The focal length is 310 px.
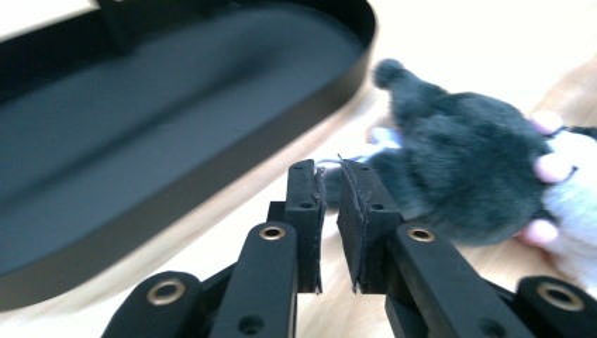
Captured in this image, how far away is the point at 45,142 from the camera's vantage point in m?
0.17

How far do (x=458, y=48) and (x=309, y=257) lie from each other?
220 millimetres

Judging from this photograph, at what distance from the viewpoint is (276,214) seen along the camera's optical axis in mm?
82

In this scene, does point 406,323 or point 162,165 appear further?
point 162,165

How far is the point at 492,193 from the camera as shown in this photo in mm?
119

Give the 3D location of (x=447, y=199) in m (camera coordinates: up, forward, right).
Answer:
(-0.011, 0.114, 0.056)

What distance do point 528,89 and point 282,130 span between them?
167 millimetres

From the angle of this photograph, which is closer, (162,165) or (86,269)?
(86,269)

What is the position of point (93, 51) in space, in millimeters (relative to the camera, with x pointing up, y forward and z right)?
(82, 210, -142)

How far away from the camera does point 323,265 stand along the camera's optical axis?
134 mm

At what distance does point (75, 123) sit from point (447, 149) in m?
0.20

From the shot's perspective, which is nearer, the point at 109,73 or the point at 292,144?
the point at 292,144

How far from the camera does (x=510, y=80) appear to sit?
0.670ft

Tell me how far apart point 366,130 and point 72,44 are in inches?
7.90

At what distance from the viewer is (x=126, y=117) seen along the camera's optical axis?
0.18 metres

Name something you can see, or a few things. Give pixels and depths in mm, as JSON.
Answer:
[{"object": "plush toy", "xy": [456, 162], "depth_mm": 121}]

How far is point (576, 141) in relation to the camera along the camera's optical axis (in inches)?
4.80

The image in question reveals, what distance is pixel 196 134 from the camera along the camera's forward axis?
174 mm
